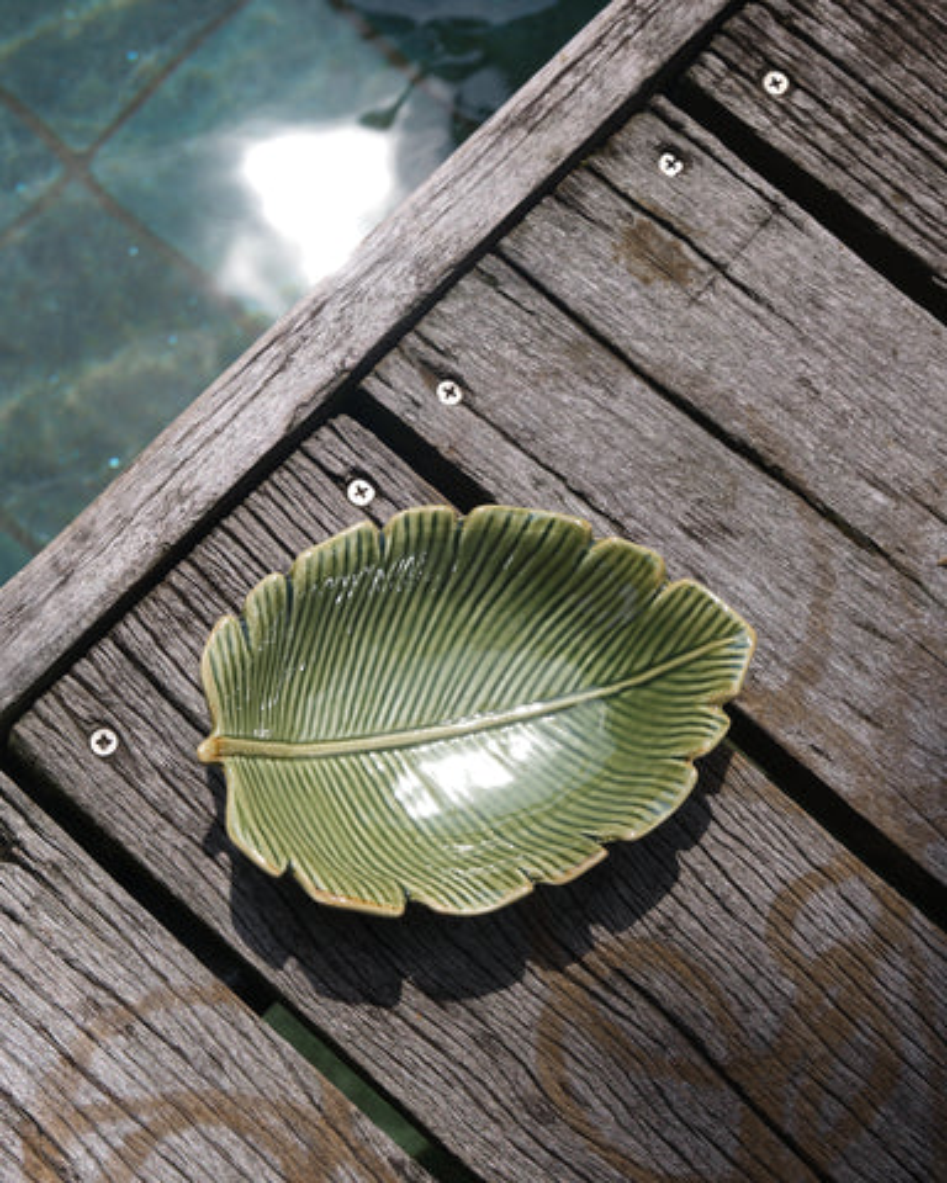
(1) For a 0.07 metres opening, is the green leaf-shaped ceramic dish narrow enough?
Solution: no
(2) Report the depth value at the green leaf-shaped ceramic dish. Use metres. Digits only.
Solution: 0.577
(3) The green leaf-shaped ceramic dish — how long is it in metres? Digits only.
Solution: 0.185
